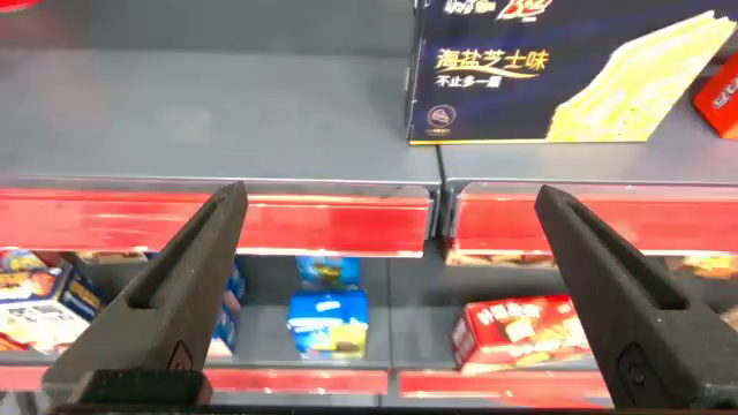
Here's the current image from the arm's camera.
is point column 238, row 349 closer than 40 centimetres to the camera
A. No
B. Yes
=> A
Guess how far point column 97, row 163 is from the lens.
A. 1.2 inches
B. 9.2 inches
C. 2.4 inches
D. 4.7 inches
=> B
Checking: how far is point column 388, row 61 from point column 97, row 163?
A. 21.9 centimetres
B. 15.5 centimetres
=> A
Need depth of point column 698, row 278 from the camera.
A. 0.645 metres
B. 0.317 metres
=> A
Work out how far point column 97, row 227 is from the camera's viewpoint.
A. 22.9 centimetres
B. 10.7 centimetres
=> A
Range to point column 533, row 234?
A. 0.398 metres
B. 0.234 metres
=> B
